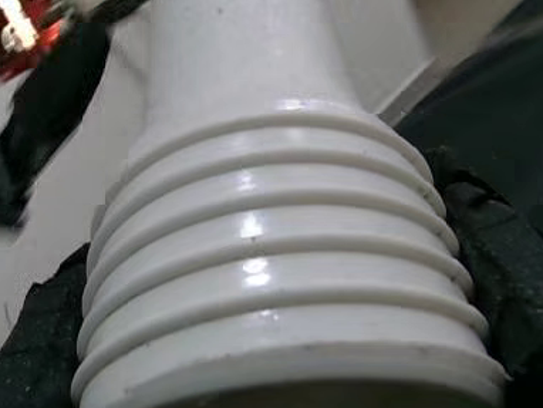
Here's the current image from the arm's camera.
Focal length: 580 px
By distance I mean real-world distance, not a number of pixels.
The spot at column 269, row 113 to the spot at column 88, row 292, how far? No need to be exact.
3 centimeters
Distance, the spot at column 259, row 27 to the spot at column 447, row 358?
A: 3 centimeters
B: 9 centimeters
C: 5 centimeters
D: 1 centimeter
C
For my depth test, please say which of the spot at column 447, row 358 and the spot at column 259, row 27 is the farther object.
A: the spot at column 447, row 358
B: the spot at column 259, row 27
B
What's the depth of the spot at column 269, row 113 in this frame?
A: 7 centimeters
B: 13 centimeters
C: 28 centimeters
A
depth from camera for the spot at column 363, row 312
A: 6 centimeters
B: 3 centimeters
A
